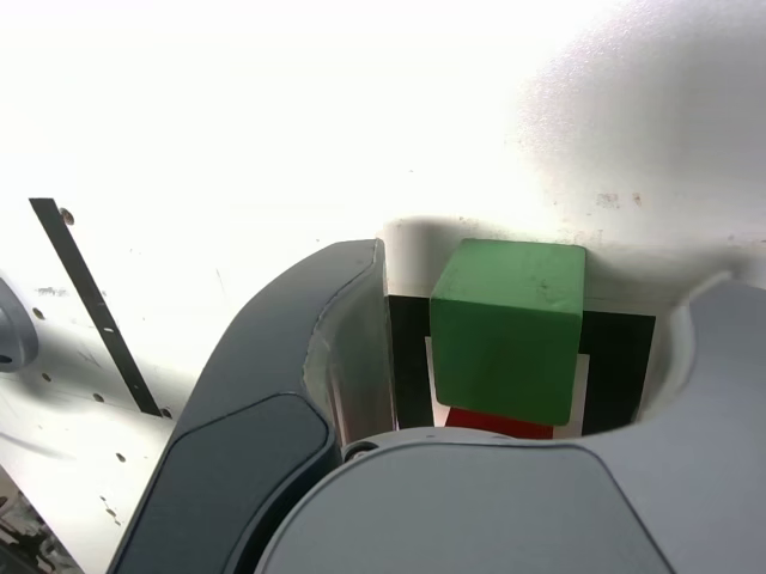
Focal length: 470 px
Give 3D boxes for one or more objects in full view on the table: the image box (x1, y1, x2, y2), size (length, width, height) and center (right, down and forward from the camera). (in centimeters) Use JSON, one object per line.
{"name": "green block", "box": [431, 239, 585, 426], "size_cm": [3.9, 3.8, 4.2], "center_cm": [4.0, 1.0, 14.6]}

